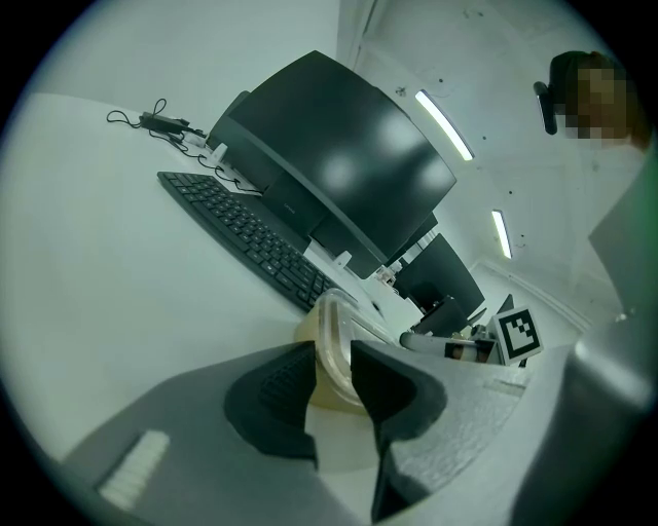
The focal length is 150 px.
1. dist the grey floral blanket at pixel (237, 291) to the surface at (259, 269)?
I can't see the grey floral blanket here.
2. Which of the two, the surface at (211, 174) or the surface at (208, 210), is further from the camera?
the surface at (211, 174)
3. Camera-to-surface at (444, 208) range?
240.3 cm
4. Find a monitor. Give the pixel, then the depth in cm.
(340, 154), 29.2 cm
